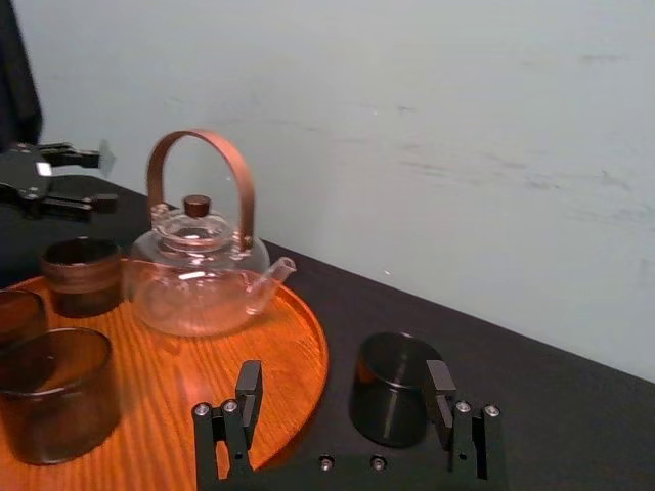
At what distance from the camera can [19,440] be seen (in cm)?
24.3

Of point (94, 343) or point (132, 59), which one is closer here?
point (94, 343)

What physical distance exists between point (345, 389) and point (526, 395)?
0.169 meters

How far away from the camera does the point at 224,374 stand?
0.349 meters

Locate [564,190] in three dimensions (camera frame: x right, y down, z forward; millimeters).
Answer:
(245, -64, 417)

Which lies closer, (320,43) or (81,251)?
(81,251)

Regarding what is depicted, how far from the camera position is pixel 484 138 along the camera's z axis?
1.452ft

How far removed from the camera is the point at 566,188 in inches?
16.36

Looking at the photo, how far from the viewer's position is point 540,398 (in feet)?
1.199

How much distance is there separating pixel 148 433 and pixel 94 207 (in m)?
0.223

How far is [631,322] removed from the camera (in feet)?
1.369

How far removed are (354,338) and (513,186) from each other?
0.240 metres

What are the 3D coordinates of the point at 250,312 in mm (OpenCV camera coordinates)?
(-76, 58, 388)

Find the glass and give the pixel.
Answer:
(394, 389)

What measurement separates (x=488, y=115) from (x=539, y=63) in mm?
65

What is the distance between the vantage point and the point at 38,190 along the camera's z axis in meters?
0.367

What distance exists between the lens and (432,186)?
487 mm

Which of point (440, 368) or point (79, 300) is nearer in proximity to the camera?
point (440, 368)
